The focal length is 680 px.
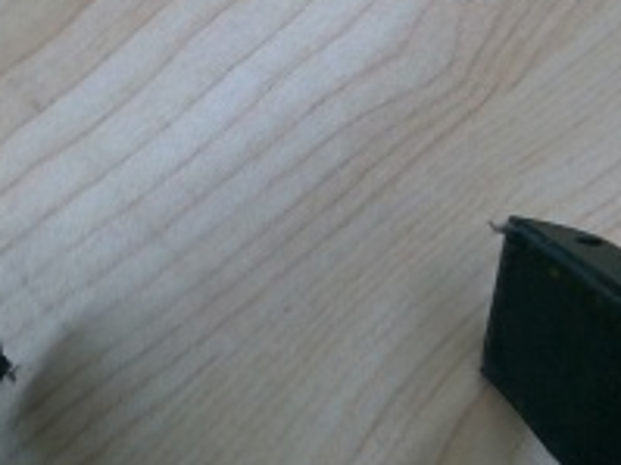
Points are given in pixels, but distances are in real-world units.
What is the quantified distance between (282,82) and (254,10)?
17 mm

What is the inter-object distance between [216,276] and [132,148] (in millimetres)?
29

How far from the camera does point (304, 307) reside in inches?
4.37

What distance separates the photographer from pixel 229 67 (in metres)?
0.13

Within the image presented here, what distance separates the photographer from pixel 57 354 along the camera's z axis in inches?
4.15

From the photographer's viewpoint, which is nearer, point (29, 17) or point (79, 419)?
point (79, 419)

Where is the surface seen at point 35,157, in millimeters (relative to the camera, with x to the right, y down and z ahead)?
(-50, -14, 118)

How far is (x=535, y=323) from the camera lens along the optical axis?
0.09 metres

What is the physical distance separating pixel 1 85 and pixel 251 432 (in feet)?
0.26

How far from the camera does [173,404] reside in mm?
104

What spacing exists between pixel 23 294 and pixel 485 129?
3.33 inches

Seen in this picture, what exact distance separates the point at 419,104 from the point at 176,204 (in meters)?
0.05

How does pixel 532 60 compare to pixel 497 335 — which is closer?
pixel 497 335

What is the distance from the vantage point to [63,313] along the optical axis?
0.11 metres

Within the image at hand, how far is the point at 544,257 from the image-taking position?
0.09 meters

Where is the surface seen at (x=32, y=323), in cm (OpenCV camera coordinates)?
(-4.6, 1.5, 10.7)

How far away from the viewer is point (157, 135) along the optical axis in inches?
4.78

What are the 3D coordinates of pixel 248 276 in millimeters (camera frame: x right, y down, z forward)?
(-11, 7, 112)

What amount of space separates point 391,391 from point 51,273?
0.06 meters

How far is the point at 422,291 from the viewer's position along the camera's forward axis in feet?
0.37

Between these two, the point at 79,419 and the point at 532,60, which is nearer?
the point at 79,419
